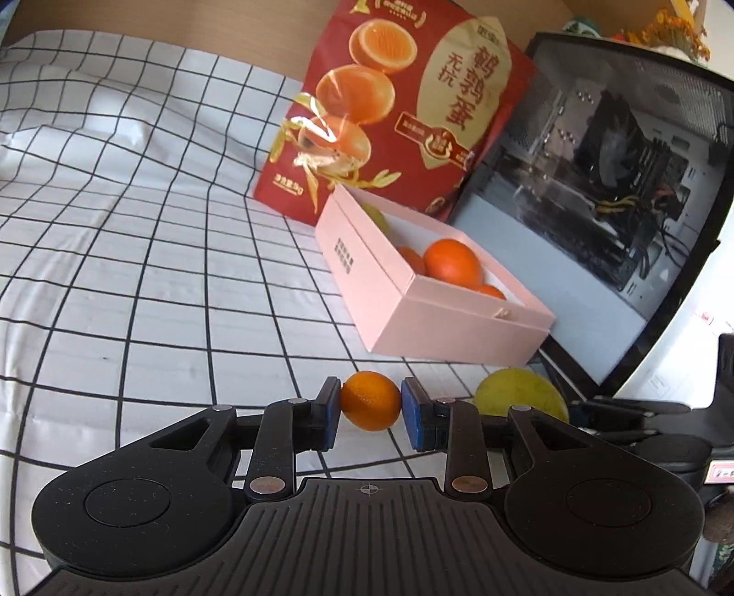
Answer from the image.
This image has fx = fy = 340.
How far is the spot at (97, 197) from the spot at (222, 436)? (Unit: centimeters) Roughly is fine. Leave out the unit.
31
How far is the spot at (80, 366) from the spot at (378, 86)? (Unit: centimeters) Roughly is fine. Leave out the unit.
38
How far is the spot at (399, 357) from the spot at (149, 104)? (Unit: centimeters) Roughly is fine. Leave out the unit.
38
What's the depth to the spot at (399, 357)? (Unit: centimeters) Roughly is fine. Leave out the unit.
26
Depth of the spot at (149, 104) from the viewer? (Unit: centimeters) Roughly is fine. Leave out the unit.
28
